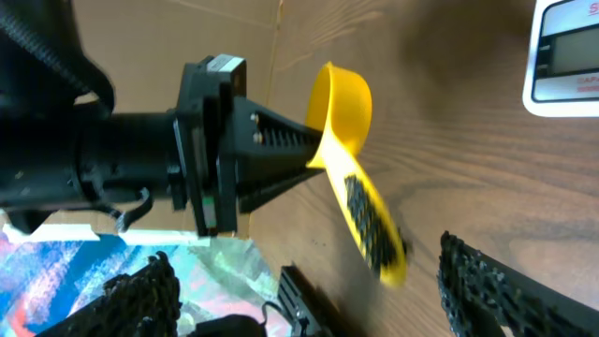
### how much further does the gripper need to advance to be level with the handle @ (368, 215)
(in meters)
0.017 m.

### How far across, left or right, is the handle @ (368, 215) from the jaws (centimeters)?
2.5 cm to the right.

